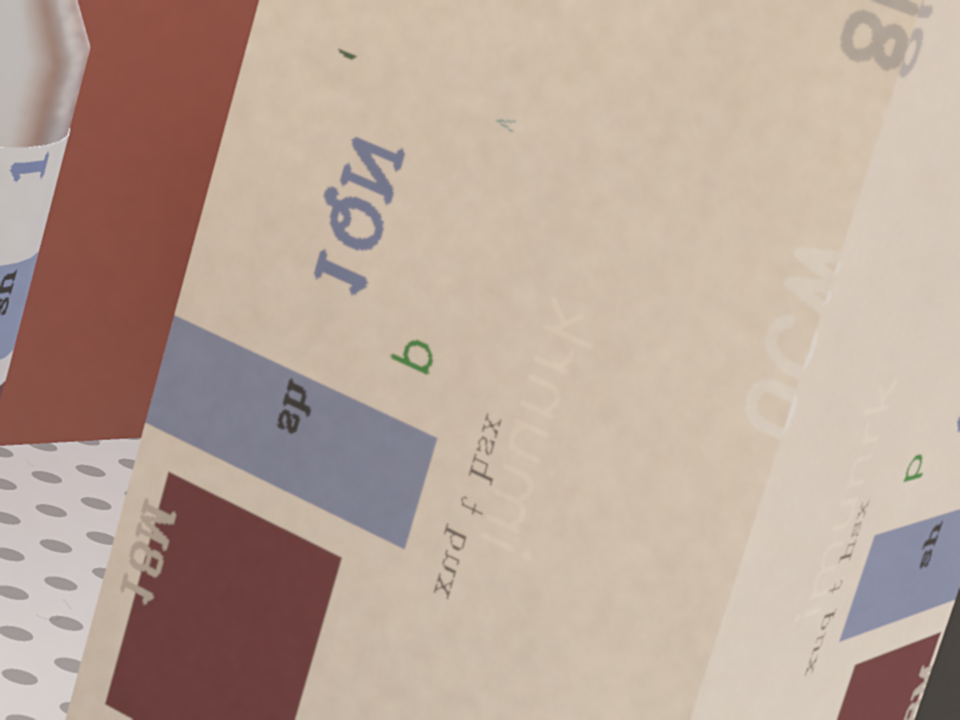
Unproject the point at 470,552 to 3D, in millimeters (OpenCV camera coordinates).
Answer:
(-1, 20, 352)

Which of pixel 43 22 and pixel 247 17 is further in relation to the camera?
pixel 247 17

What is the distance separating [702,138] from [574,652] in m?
0.056

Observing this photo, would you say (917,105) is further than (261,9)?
No

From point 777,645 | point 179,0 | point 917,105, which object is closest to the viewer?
point 917,105

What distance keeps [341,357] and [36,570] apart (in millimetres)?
182

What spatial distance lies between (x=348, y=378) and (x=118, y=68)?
22.0cm

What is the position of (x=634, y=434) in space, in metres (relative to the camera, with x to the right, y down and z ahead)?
(0.016, 0.008, 0.341)

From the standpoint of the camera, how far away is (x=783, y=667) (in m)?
0.357

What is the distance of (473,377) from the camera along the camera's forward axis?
350 millimetres

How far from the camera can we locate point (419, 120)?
1.152ft

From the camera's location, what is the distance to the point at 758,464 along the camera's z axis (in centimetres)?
33.4

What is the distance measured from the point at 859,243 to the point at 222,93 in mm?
273

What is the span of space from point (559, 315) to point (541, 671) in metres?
0.038

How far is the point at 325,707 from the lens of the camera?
0.364 m

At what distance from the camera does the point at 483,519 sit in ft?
1.152

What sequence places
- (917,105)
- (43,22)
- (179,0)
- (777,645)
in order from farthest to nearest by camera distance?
1. (179,0)
2. (43,22)
3. (777,645)
4. (917,105)

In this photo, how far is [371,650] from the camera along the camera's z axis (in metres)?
0.360

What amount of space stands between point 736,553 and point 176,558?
2.76 inches

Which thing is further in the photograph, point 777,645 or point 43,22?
point 43,22

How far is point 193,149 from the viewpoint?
58.8cm

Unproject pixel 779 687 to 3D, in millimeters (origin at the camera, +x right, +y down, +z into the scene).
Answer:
(32, 35, 358)

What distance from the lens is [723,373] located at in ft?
1.100
